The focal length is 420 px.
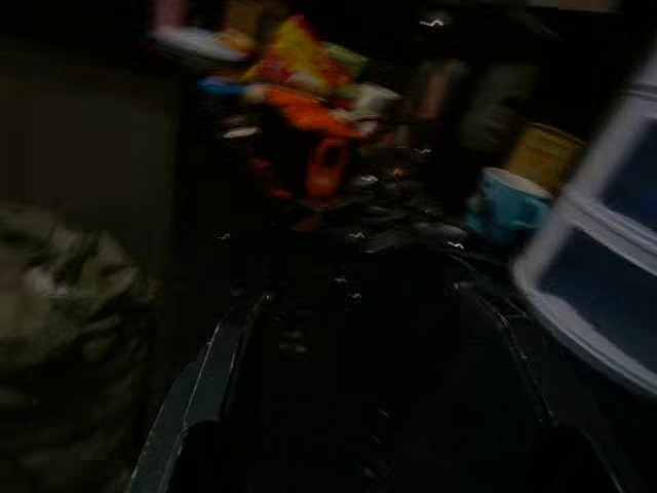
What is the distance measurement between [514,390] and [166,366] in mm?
186

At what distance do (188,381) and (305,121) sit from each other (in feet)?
1.32

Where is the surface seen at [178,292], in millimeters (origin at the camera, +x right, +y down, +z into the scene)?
(-101, 36, 279)

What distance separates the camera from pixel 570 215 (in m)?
0.42

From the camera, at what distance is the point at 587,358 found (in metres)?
0.39

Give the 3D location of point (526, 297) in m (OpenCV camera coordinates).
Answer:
(0.216, 0.064, 0.451)

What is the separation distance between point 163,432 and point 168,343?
182 mm

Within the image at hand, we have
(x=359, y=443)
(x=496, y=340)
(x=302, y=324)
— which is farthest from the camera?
(x=302, y=324)

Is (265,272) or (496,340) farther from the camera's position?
(265,272)

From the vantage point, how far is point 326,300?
1.090ft

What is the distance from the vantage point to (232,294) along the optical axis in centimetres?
29.7

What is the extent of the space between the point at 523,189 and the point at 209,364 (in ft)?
1.74

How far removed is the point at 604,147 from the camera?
407 millimetres

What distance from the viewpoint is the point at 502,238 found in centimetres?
52.0

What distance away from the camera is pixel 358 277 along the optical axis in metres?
0.38

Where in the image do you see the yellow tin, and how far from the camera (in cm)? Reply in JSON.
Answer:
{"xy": [544, 154], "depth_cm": 57.0}

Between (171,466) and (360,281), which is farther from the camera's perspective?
(360,281)

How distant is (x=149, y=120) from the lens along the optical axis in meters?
0.88
